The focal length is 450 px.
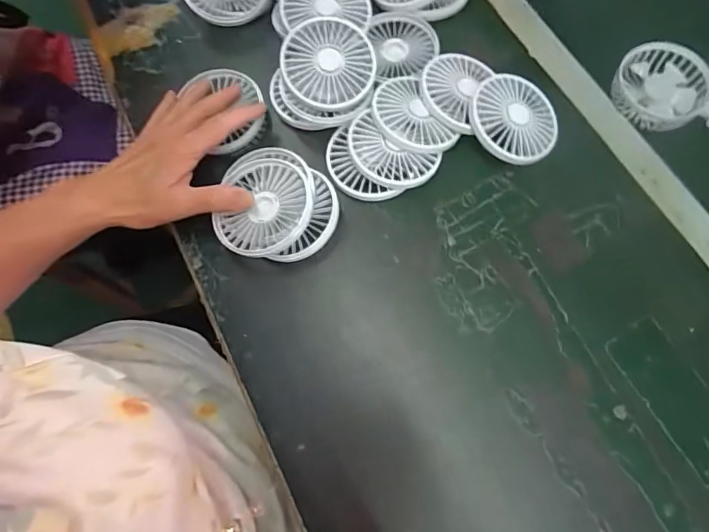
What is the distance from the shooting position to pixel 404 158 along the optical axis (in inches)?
16.20

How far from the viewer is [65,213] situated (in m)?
0.356

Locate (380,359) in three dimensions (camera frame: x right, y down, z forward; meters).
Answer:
(0.023, 0.079, 0.379)

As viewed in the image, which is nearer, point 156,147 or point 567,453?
point 567,453

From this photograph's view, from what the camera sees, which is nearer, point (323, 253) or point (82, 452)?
point (82, 452)

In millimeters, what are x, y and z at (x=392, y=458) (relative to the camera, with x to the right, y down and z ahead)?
(30, 152, 351)

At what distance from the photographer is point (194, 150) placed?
392 mm

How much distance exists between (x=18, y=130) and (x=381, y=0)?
0.475 meters

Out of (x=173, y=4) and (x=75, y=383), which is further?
(x=173, y=4)

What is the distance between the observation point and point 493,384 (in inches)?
14.10

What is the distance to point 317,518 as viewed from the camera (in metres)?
0.341

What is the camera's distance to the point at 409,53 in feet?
1.510

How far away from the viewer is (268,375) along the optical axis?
38.3 cm

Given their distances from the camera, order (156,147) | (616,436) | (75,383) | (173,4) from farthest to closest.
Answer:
1. (173,4)
2. (156,147)
3. (616,436)
4. (75,383)

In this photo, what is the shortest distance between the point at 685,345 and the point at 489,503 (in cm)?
20.8

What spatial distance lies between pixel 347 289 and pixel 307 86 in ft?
0.628

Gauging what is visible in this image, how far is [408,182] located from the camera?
408 mm

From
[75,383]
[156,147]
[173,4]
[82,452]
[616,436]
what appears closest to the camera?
[82,452]

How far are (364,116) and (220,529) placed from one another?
0.341m

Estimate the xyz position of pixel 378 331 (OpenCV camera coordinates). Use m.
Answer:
(0.022, 0.056, 0.387)

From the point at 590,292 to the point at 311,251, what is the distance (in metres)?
0.245

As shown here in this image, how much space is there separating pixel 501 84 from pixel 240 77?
0.257 meters

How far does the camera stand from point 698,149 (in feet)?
2.610
